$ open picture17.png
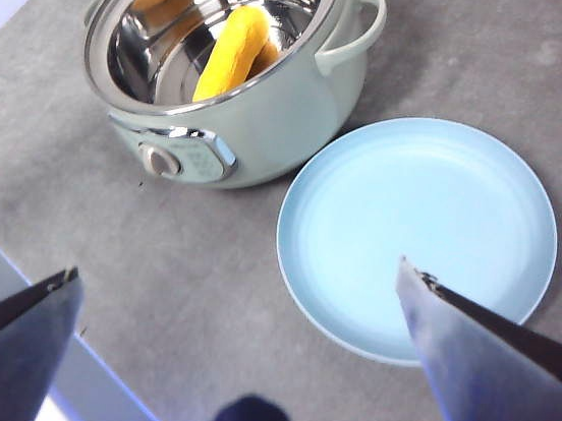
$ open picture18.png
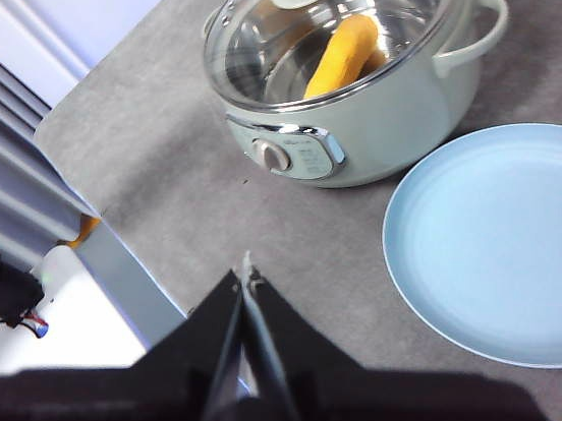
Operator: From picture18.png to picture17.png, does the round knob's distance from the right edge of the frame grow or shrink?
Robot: grow
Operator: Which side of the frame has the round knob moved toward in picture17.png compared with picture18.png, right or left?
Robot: left
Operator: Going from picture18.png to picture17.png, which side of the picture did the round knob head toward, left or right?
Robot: left
